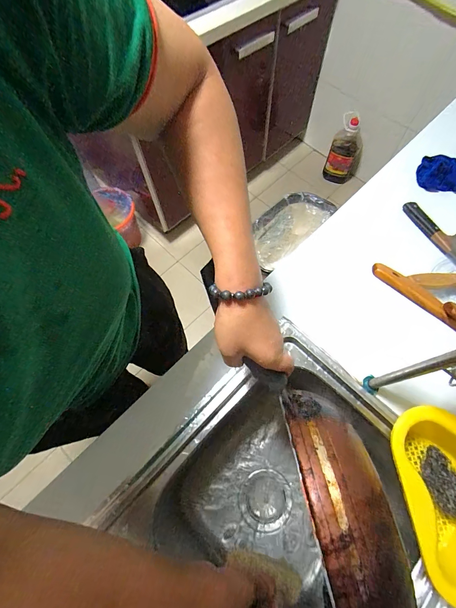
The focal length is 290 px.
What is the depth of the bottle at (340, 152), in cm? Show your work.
Edges: (355, 112), (333, 182)
Actual size ≈ 40.8 cm
Apparent size = √((355 - 333)² + (182 - 112)²) = 73 px
Depth = focal length × actual size / apparent size = 290 × 40.8 / 73 = 162.1 cm
